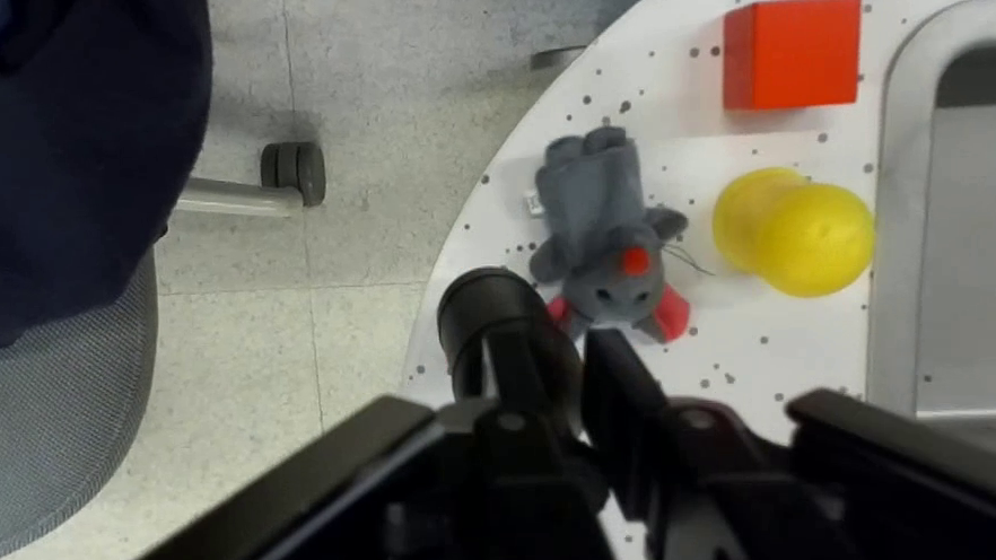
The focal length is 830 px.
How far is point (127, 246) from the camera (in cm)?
34.1
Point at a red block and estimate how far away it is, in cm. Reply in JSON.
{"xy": [795, 52], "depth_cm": 22.7}
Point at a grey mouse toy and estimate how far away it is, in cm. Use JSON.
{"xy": [602, 215], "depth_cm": 24.6}
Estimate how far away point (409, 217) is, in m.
0.822
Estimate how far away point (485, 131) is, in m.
0.800
